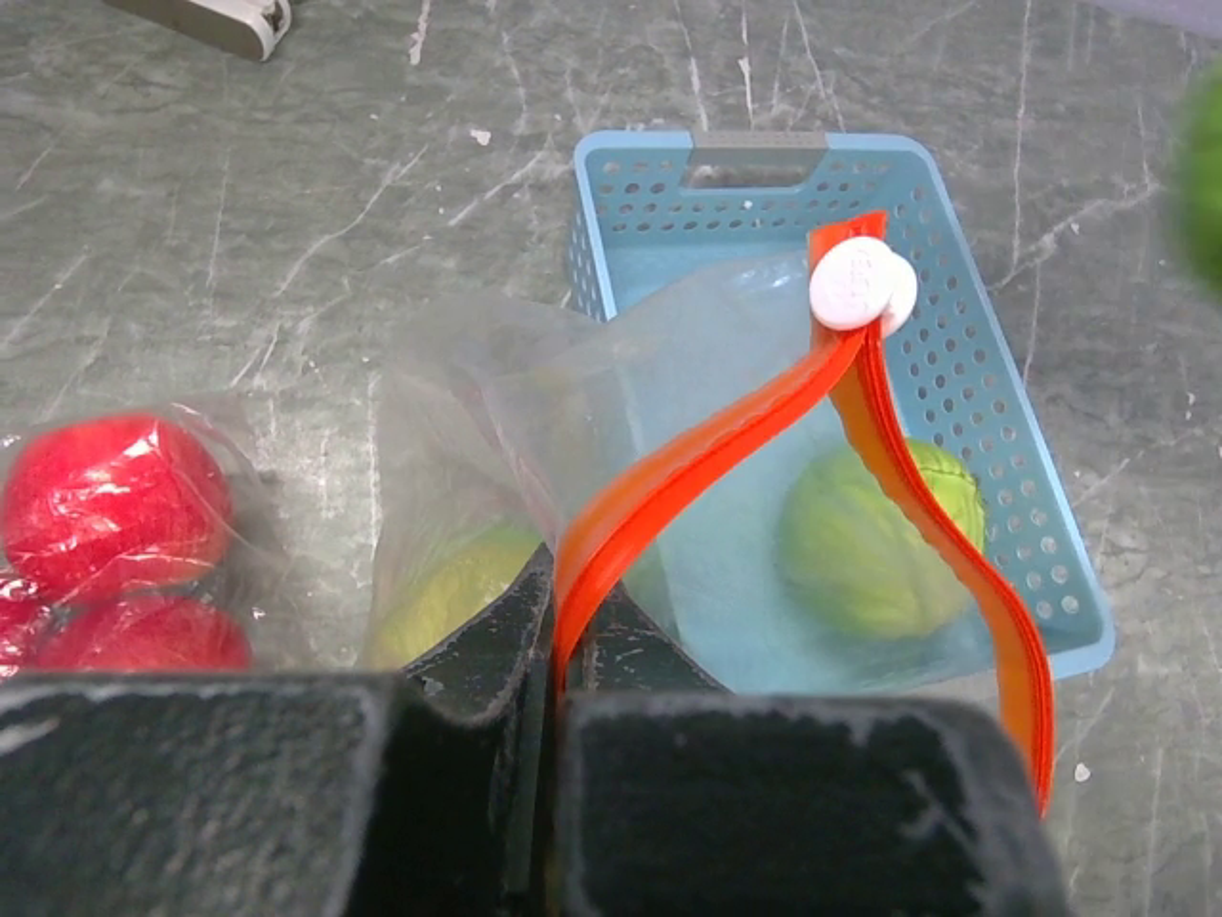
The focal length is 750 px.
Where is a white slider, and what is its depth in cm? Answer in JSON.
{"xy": [863, 281], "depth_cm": 12.7}
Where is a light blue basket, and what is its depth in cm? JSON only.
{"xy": [673, 201], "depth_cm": 41.4}
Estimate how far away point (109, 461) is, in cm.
27.4
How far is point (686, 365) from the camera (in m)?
0.417
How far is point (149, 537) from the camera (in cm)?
27.4
